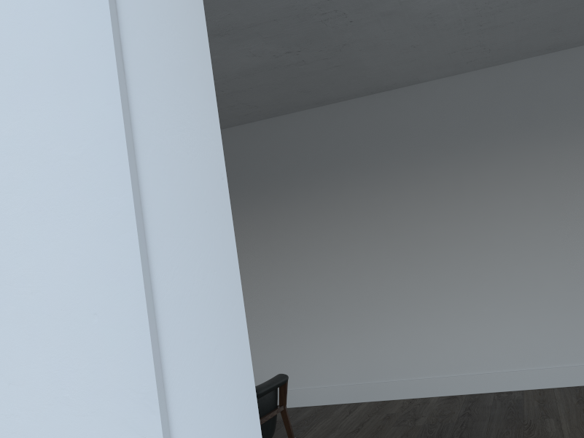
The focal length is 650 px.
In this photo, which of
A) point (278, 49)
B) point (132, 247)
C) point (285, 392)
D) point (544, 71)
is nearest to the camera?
point (132, 247)

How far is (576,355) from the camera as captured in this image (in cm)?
613

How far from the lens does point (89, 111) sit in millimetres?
1504

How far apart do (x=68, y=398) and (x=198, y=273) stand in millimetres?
557

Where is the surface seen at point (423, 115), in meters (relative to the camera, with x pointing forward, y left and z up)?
(6.73, -1.36, 1.07)

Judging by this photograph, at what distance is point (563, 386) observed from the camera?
614 cm

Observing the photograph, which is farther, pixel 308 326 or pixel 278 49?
pixel 308 326

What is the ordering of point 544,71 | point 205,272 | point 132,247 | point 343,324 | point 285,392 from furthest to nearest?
1. point 343,324
2. point 544,71
3. point 285,392
4. point 132,247
5. point 205,272

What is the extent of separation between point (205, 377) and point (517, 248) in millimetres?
5731

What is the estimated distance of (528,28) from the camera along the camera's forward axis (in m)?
5.56

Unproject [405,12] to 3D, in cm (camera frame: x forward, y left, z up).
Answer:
(483, -85, 153)

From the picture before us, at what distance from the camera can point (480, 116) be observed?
21.4 feet

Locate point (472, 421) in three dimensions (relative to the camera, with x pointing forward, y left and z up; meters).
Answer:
(5.35, -1.51, -1.70)

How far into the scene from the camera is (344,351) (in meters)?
6.91

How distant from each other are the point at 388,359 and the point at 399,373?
18 cm

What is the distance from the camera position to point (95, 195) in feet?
4.89

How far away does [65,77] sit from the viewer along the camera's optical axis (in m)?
1.53

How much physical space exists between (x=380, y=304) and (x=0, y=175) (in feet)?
18.2

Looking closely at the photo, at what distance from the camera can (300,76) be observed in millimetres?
5991

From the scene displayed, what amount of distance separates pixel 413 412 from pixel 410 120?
9.66ft

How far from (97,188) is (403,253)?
5.51 metres

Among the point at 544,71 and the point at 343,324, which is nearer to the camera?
the point at 544,71
